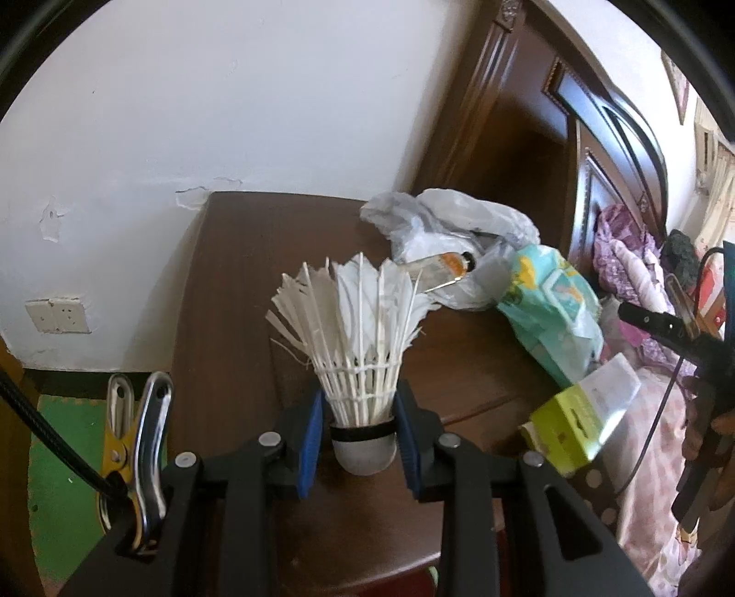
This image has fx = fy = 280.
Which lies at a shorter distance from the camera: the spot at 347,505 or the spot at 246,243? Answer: the spot at 347,505
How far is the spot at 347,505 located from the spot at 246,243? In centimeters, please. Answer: ~22.7 cm
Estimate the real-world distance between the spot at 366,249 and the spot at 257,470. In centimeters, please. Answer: ~25.4 cm
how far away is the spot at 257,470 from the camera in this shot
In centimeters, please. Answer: ~6.3 cm
